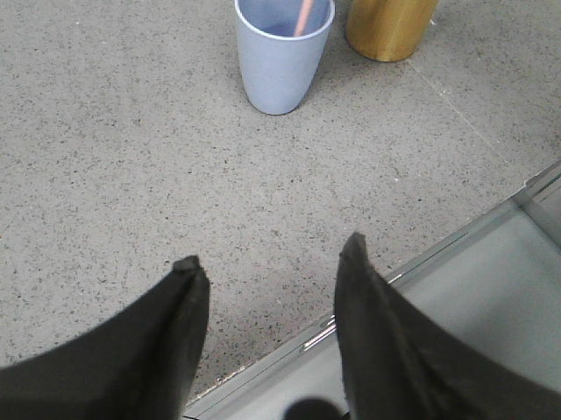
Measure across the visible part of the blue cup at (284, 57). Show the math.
True size ~ 6.8 cm
Endpoints: (238, 57), (320, 57)
Apparent size = 320 - 238 = 82 px
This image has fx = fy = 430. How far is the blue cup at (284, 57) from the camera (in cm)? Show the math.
Depth = focal length * true size / apparent size = 430 * 6.8 / 82 = 35.7 cm
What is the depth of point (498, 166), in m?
0.409
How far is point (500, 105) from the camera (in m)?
0.448
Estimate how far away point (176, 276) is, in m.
0.102
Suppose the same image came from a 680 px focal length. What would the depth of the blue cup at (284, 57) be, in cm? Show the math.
Depth = focal length * true size / apparent size = 680 * 6.8 / 82 = 56.4 cm
